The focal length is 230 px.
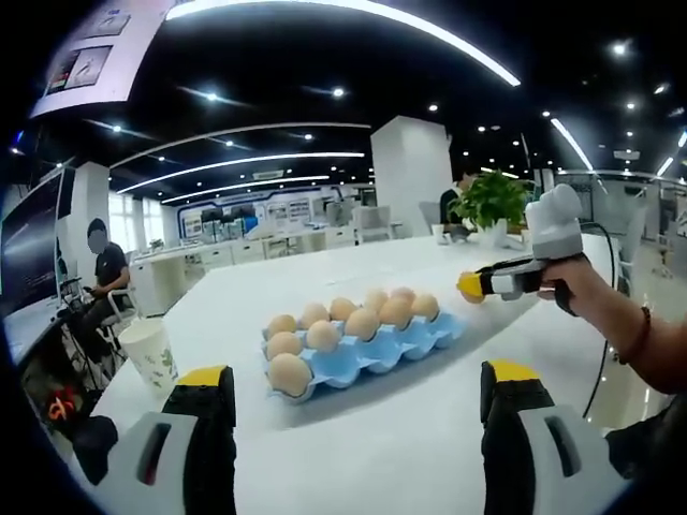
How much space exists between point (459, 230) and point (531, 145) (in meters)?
5.144

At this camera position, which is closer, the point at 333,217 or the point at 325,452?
the point at 325,452

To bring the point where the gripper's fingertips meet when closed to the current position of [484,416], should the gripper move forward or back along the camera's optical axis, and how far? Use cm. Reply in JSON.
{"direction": "back", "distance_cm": 5.7}

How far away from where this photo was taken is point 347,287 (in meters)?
0.554

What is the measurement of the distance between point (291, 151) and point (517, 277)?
5.515 metres

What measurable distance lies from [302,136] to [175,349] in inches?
194.96

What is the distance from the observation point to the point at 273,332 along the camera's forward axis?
264mm

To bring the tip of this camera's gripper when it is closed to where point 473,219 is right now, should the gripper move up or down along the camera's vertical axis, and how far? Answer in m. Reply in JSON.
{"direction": "up", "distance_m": 0.229}

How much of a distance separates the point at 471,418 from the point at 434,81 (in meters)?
3.677

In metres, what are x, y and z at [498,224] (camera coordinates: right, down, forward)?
(0.614, -0.152, 0.811)

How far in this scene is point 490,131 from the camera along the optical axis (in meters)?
3.620

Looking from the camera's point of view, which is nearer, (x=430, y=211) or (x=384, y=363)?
(x=384, y=363)

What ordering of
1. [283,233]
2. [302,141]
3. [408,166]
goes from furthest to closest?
[302,141] > [408,166] > [283,233]

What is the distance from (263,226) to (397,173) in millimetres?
2371

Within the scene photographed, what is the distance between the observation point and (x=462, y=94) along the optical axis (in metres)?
2.585

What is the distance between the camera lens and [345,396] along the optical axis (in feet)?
0.651

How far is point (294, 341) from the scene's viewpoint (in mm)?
229

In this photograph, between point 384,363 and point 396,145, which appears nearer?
point 384,363

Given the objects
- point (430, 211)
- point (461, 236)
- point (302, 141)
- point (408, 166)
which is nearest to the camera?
point (461, 236)

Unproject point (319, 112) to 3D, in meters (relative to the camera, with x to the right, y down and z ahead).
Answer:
(-0.574, -2.545, 3.273)

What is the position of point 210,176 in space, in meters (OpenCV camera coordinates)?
(-3.730, -2.214, 4.845)

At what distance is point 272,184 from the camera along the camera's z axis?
5.378m

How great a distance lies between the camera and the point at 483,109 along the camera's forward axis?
2.887 meters

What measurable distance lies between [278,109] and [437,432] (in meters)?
4.060

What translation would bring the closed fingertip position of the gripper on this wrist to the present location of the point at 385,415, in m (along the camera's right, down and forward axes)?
(0.032, 0.088, 0.043)

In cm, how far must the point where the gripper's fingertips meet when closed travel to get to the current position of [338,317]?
17.6

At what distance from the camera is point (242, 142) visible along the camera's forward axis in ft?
12.775
